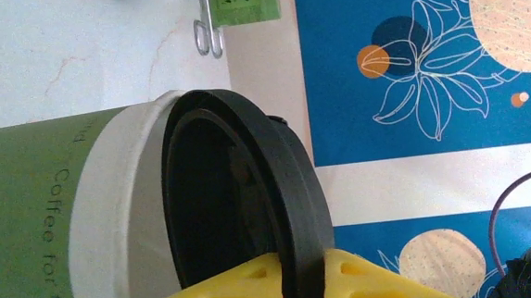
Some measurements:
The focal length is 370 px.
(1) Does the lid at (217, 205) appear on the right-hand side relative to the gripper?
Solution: no
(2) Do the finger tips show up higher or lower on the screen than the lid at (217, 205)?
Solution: lower
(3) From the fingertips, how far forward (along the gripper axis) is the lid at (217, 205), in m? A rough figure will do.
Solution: 0.04 meters
